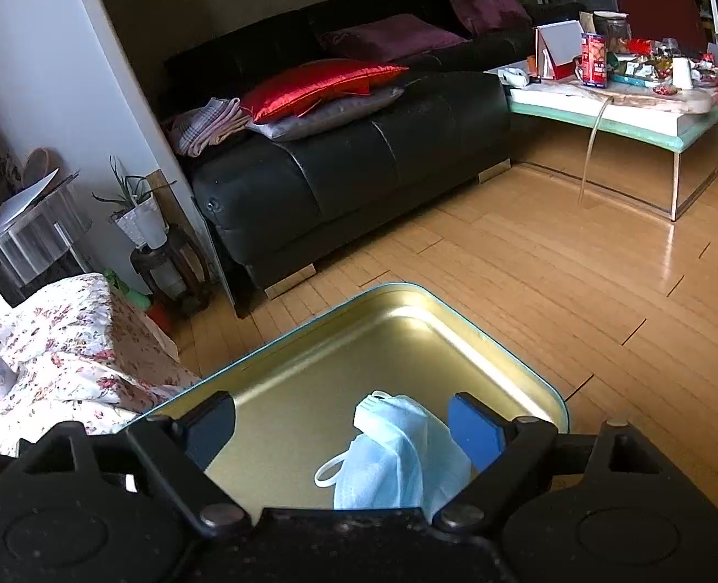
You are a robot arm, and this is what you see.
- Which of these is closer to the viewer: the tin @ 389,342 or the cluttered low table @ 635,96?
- The tin
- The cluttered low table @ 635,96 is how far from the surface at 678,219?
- 33.3 centimeters
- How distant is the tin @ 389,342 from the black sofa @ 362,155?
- 77.4 centimeters
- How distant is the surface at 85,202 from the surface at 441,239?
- 101.3 centimeters
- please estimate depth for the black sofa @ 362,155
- 98.7 centimeters
